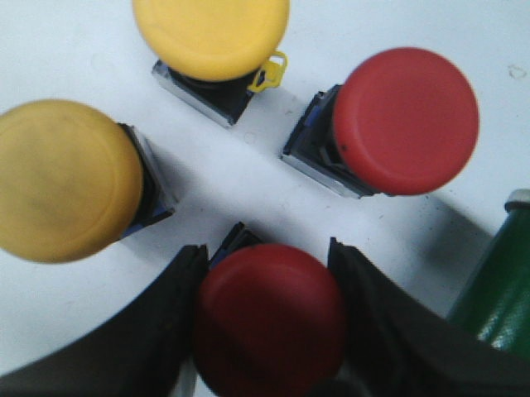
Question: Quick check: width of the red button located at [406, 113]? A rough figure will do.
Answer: I'd put it at 4 centimetres.

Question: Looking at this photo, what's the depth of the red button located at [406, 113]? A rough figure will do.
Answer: 10 centimetres or so.

